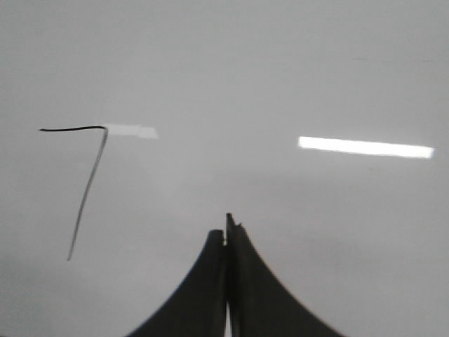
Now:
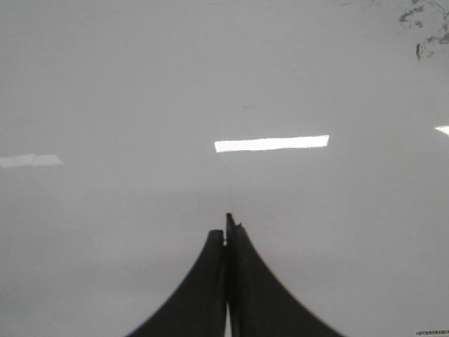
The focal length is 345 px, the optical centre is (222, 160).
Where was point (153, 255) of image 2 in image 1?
hidden
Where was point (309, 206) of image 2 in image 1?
[428, 288]
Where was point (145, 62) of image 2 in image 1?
[275, 111]
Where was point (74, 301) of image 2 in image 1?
hidden
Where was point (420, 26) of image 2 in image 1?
out of view
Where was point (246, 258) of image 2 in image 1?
on the gripper
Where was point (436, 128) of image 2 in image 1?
out of view
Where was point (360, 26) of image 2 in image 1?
out of view
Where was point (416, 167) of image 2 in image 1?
out of view
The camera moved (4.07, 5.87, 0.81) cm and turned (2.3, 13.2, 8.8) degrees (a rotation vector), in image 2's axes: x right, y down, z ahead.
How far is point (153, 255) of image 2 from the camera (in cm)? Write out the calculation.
Match in image 1: hidden, so can't triangulate
Estimated depth ~ 33.4 cm
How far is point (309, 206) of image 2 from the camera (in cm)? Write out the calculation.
Match in image 1: (428, 288)
Lens distortion: small
Corrected for the turn = (428, 288) rotated by (-2.3, -13.2, -8.8) degrees = (350, 265)
Parallax in y = 265 - 206 = 59 px
Pixels from centre = 265 - 160 = 105 px
Depth = (focal length * move down - pixels from centre * move ahead) / parallax = (345 * 5.87 - 105 * 0.81) / 59 = (2025.15 - 85.05) / 59 = 1940.1 / 59 = 32.9 cm
